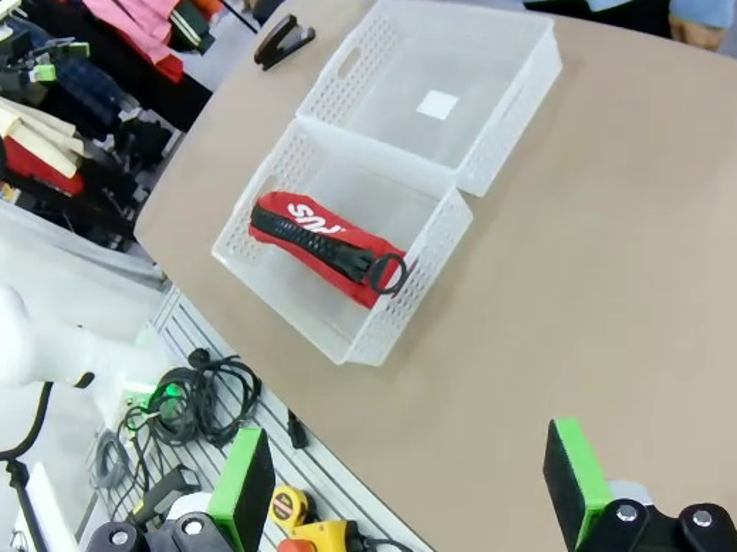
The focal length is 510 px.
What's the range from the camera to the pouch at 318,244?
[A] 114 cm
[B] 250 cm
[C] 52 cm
C

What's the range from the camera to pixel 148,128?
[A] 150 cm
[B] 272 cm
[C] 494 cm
B

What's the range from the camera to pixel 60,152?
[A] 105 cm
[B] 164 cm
B

